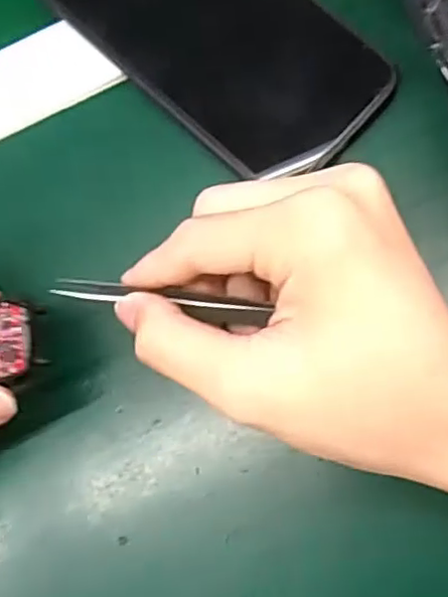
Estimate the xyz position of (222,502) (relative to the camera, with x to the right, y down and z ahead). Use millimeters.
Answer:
(0, 84, 258)

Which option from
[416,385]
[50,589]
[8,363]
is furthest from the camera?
[50,589]

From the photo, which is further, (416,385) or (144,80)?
(144,80)

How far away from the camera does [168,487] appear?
0.264m

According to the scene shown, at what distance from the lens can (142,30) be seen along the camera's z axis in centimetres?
28.7

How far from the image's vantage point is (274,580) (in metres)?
0.249

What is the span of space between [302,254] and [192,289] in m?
0.067

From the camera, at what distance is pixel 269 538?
0.828 feet

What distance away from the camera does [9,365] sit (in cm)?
24.4

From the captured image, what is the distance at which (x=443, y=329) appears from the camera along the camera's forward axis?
193 millimetres

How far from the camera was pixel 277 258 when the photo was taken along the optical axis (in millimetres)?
189

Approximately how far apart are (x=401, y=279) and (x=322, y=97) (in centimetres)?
11.2

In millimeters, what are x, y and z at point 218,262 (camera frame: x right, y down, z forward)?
(-1, -11, 203)

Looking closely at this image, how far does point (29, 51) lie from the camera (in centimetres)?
32.2

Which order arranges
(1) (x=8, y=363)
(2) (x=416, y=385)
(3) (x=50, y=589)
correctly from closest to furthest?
(2) (x=416, y=385)
(1) (x=8, y=363)
(3) (x=50, y=589)

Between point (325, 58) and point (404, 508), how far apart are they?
0.619ft

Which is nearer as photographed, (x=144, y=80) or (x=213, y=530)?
(x=213, y=530)

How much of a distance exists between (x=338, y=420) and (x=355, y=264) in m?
0.048

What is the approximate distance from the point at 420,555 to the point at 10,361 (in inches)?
6.90

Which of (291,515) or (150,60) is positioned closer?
(291,515)

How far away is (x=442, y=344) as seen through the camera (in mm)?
191

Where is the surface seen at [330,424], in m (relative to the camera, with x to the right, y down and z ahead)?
(0.033, 0.039, 0.191)

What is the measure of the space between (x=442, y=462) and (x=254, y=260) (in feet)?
0.285
